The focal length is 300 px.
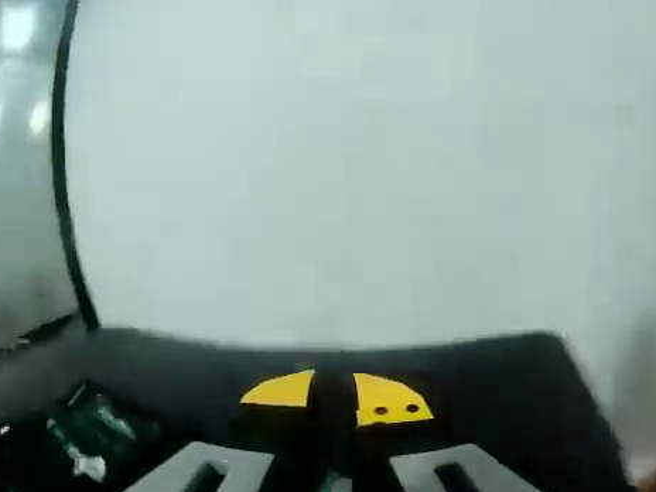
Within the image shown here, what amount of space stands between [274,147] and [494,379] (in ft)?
1.467

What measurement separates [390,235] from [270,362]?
29.5cm

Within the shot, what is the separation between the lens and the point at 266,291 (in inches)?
20.11

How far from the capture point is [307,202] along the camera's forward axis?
1.454ft

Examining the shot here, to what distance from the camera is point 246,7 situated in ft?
1.260

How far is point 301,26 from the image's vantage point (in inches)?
14.42

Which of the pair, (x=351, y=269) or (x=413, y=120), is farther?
(x=351, y=269)

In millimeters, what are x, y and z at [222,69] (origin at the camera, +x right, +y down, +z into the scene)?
(-186, -304, 432)

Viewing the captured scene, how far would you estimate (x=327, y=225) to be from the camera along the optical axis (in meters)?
0.442

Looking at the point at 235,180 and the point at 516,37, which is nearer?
the point at 516,37

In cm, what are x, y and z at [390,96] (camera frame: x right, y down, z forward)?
(8.4, -20.0, 36.0)

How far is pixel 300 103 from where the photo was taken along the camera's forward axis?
15.96 inches

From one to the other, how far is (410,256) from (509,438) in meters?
0.276

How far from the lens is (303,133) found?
0.417 m

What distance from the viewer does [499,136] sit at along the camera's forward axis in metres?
0.322

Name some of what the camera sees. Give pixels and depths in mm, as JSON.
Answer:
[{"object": "white wall", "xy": [426, 125], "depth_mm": 355}, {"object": "toolbox", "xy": [482, 385], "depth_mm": 297}]

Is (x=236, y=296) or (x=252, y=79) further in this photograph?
(x=236, y=296)

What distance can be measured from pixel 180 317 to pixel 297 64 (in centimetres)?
57.7
